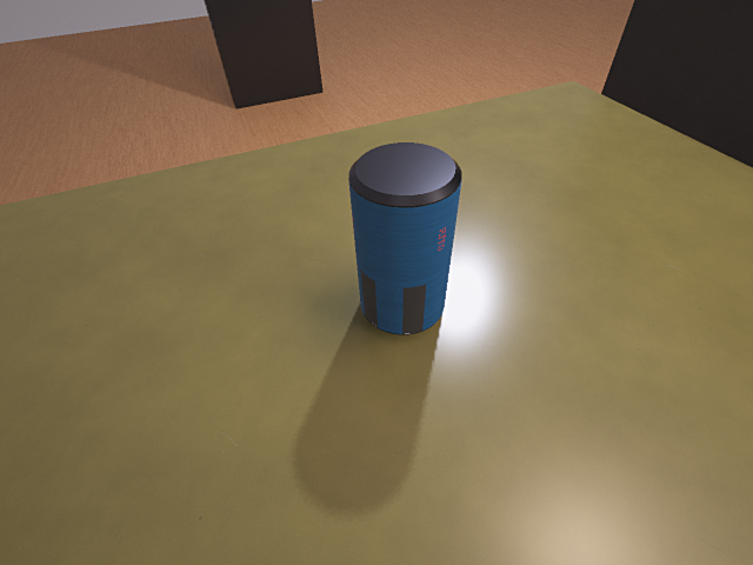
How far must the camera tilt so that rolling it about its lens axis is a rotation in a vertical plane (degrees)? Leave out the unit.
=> 46
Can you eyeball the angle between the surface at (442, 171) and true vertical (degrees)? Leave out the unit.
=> 90
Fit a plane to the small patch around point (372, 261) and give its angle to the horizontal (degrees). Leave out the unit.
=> 90
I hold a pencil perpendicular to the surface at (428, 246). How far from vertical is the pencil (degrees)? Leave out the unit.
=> 90
